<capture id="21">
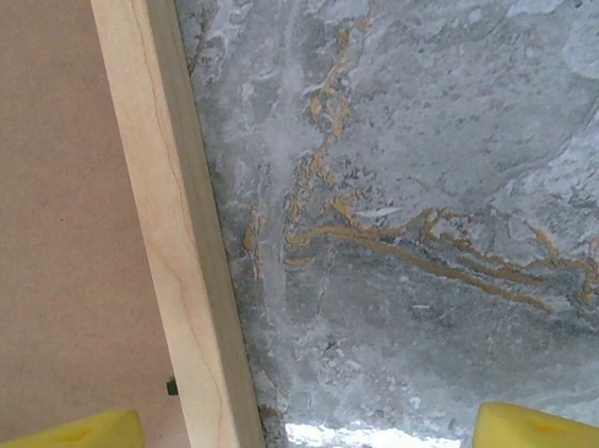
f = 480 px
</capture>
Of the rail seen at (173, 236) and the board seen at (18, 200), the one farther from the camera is the board.
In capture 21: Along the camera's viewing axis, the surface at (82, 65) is 135 millimetres out.
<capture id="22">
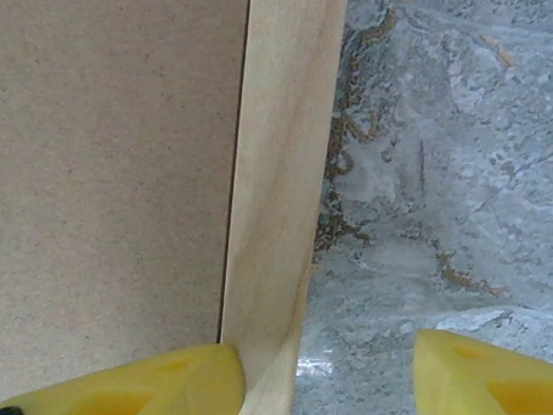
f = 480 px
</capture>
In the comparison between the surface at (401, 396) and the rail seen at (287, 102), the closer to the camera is the rail seen at (287, 102).
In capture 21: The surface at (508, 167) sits 110 millimetres from the camera.
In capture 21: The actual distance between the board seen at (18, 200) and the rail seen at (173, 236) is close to 59 millimetres.
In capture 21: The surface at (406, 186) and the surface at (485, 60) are 33 millimetres apart.
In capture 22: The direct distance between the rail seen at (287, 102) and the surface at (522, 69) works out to 46 millimetres.
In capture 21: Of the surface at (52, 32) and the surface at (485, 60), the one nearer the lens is the surface at (485, 60).
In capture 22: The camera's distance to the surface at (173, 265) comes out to 102 millimetres.
